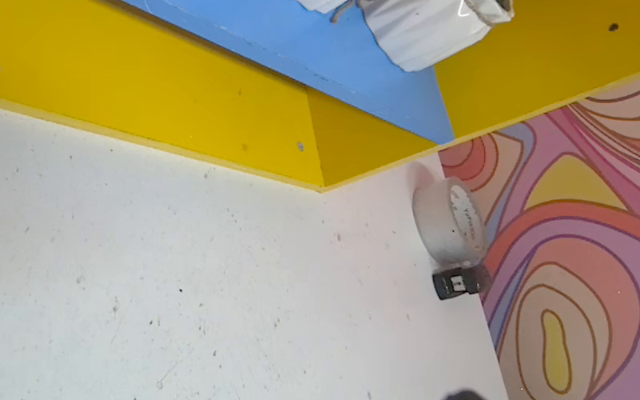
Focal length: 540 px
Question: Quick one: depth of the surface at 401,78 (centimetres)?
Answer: around 45.1 cm

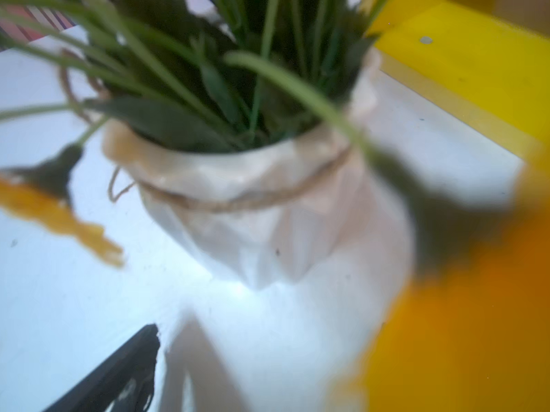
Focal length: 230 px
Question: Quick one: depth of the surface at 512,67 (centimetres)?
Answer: around 15.9 cm

